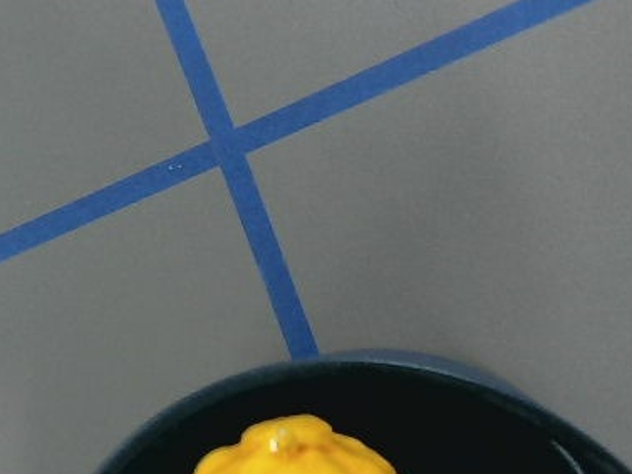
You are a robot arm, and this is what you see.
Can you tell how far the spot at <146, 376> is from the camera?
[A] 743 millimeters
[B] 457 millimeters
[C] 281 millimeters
[C]
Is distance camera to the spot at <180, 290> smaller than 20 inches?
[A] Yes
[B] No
[A]
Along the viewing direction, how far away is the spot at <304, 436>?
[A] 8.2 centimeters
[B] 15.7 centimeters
[B]
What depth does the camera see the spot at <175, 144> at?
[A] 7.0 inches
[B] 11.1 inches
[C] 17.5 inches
[B]
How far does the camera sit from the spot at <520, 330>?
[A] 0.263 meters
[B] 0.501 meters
[A]
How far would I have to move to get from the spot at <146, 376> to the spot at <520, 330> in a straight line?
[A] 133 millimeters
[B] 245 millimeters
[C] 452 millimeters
[A]
